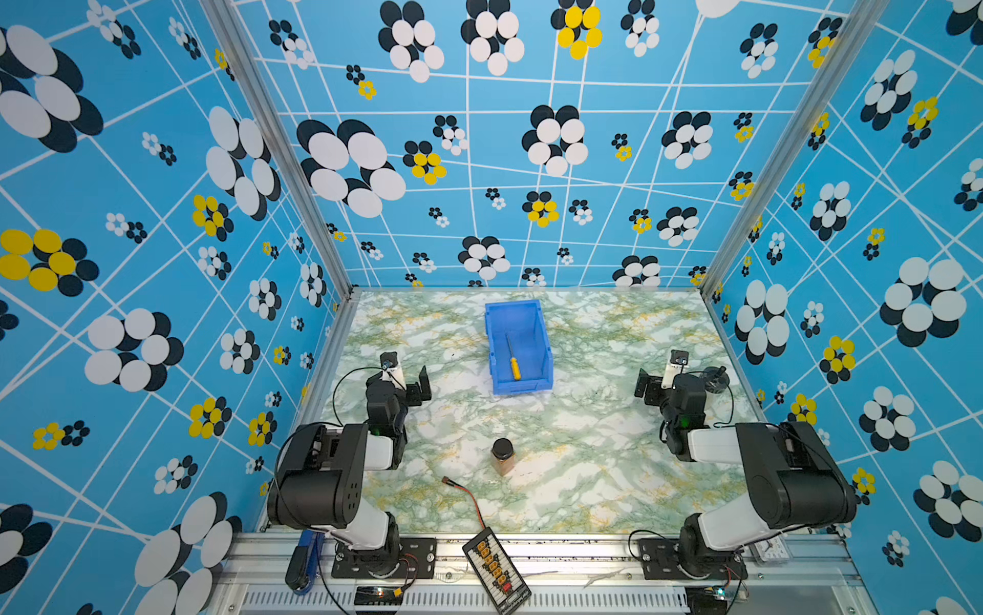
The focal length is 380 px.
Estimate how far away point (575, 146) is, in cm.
91.4
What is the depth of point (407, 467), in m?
0.871
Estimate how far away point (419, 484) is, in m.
0.849
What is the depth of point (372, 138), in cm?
89.7
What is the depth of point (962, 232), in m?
0.566
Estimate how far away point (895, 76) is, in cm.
66.3
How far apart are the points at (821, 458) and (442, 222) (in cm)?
95.4
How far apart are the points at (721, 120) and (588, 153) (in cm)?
30.3
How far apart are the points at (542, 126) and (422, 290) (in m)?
0.613
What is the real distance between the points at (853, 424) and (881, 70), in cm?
66.3
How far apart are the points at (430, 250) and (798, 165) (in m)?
0.966
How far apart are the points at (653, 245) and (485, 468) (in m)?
0.797
